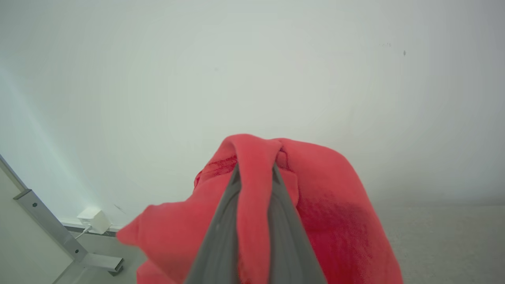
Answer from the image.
distance camera the metal leg @ (59, 232)
Answer in a sentence.

That's 57.0cm.

What depth would a depth sensor at the camera report for the white plug box @ (94, 219)? Tell me briefly.

Looks like 70.7cm.

Quick check: width of the white plug box @ (94, 219)? Tell me briefly.

Something like 6.7cm.

Tell me how long the white plug box @ (94, 219) is, end to end. Tell me briefly.

About 11.5cm.

